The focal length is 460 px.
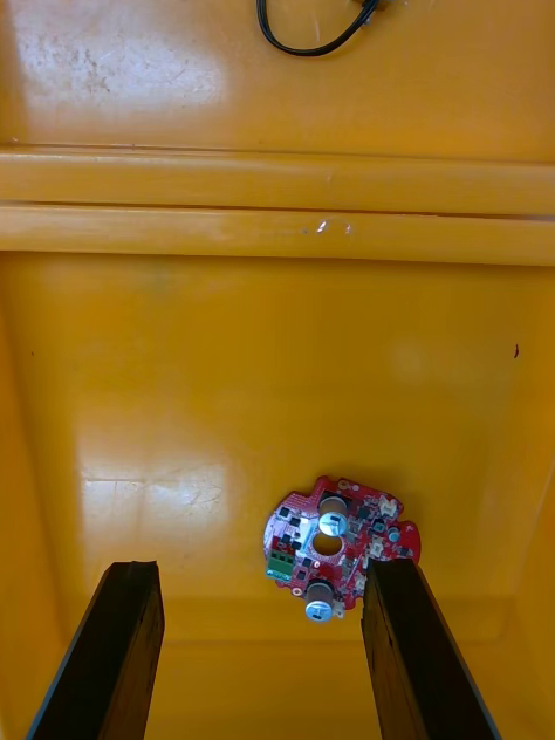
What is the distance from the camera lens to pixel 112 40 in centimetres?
17.8

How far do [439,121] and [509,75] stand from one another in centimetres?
3.3

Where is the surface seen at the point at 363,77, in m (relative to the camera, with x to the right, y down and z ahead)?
(0.036, -0.122, 0.188)

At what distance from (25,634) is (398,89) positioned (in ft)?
1.17

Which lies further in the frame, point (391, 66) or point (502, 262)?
point (391, 66)

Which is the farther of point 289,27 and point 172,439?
point 172,439

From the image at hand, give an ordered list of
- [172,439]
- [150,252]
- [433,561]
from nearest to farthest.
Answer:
[150,252] → [172,439] → [433,561]

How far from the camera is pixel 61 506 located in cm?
26.1

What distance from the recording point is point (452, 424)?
0.26 meters

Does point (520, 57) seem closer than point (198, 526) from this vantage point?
Yes

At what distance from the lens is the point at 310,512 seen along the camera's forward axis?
25.6cm

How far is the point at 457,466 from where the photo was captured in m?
0.27

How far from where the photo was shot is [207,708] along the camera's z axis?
0.939 ft

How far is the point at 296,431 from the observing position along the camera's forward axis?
25.1cm

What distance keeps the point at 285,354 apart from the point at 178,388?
0.189ft

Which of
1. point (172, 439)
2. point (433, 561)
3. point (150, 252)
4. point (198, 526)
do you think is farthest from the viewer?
point (433, 561)

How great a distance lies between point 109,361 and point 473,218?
175 mm

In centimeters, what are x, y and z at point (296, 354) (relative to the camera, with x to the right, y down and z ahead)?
(1.0, -0.8, 23.4)

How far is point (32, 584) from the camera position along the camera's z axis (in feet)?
0.89

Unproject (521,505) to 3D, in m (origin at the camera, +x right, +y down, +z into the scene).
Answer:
(0.146, 0.081, 0.278)

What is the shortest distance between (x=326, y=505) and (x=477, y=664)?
173mm

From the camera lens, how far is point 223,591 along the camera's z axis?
29.2 cm

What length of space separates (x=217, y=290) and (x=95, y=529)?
0.16 m
